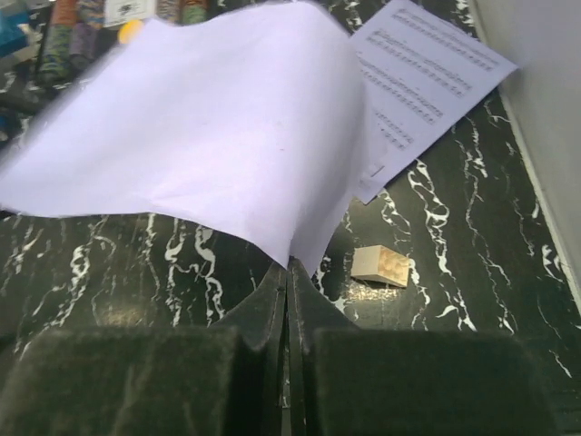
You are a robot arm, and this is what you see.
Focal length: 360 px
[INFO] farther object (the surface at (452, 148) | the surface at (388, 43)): the surface at (388, 43)
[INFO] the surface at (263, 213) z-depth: 6 in
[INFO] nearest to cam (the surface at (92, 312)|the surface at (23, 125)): the surface at (92, 312)
